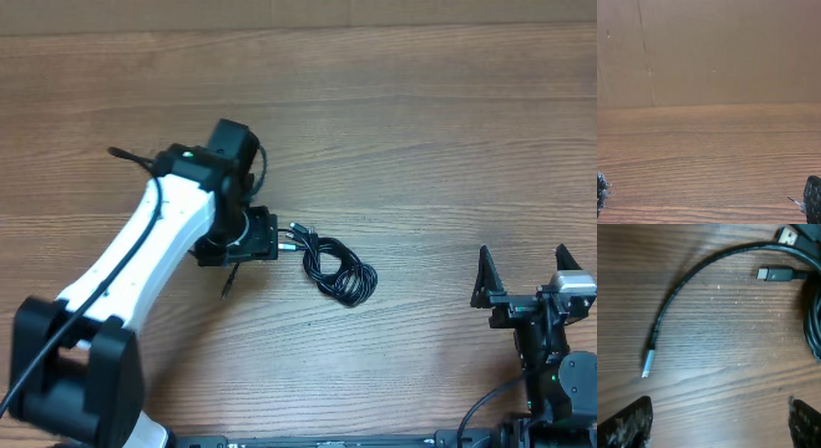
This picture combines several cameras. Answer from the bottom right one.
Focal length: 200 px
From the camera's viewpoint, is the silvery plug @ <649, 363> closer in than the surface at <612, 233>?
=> no
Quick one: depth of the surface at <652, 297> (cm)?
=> 15.7 centimetres
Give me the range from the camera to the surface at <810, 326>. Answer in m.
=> 0.157 metres
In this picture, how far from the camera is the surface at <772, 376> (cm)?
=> 21.0 centimetres
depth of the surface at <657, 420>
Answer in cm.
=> 22.4 centimetres
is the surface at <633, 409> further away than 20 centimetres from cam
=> no
